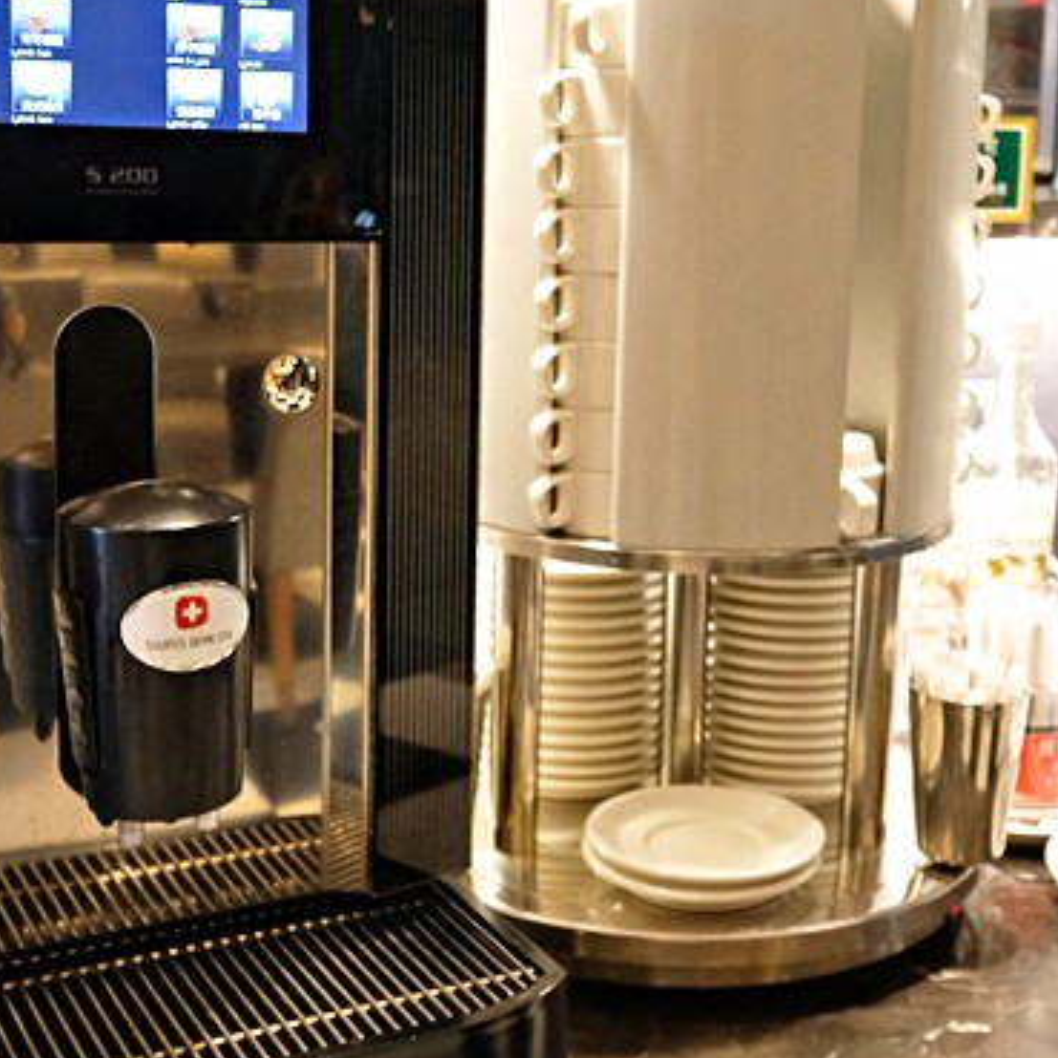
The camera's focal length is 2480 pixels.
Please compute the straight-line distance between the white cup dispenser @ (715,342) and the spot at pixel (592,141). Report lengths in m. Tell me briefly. About 0.14 m, straight-line.
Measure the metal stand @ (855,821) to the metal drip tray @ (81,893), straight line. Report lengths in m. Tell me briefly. The distance is about 0.53 m.
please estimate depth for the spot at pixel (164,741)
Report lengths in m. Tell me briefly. The spot at pixel (164,741) sits about 1.22 m away.
